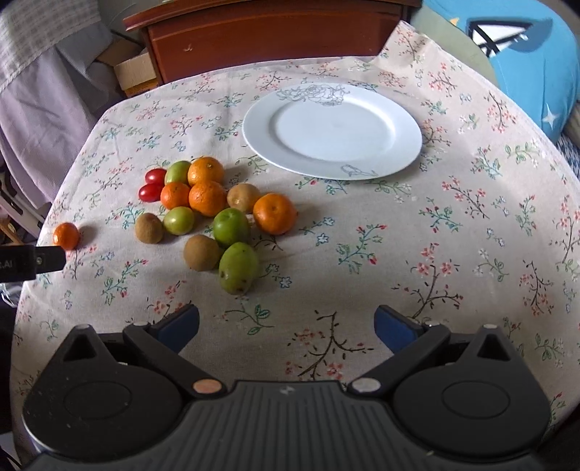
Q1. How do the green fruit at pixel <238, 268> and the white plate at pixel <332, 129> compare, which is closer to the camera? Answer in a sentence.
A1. Checking the green fruit at pixel <238, 268> against the white plate at pixel <332, 129>, the one with less depth is the green fruit.

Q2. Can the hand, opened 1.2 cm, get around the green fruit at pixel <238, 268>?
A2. No

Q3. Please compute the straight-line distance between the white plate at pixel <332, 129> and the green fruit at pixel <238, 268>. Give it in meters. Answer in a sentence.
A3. The green fruit at pixel <238, 268> lies at a distance from the white plate at pixel <332, 129> of about 0.202 m.

